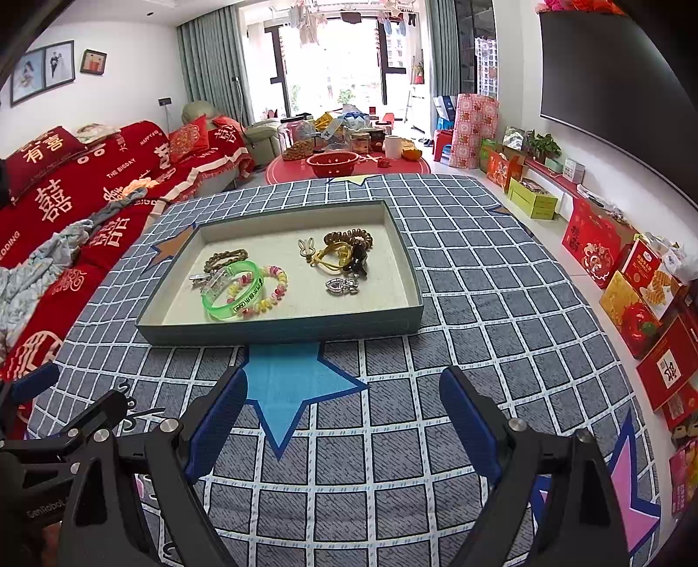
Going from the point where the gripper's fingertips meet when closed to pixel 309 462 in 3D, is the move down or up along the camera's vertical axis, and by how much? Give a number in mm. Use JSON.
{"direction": "down", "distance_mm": 78}

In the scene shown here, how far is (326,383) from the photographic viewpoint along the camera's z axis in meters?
0.208

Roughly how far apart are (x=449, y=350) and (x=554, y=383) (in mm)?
110

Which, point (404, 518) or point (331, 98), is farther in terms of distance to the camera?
point (331, 98)

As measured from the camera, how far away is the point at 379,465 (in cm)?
15.6

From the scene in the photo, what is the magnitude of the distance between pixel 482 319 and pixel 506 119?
2761 millimetres

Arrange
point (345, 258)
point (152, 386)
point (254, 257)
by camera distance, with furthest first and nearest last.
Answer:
point (254, 257) > point (345, 258) > point (152, 386)

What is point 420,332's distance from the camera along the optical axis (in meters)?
0.234

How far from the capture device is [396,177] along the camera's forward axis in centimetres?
52.3

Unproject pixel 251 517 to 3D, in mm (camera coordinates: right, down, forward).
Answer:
(-62, 149, 130)

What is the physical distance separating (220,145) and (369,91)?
3.245 meters

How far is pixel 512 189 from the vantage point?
5.288 feet

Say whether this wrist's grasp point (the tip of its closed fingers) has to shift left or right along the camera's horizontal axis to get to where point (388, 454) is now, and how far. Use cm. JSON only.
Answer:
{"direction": "right", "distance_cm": 3.1}

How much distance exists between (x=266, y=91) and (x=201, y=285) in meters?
4.836

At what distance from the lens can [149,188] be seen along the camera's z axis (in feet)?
3.676

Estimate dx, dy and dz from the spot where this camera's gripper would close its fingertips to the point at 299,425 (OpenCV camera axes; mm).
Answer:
(-32, 58, 54)

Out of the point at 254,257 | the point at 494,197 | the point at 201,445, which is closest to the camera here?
the point at 201,445

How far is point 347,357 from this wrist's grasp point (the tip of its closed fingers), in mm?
96

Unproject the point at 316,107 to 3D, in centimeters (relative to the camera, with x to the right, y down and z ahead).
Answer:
(-43.6, -323.1, 371.6)

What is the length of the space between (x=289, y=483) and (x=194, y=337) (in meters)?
0.161

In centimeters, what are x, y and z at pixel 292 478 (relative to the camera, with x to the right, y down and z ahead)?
(-3.4, 12.4, 15.3)

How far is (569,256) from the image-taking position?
1.168 m

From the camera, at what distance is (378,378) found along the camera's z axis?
205 millimetres

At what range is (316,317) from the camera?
213mm

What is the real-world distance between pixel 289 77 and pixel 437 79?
253.9 centimetres

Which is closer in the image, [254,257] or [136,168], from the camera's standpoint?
[254,257]
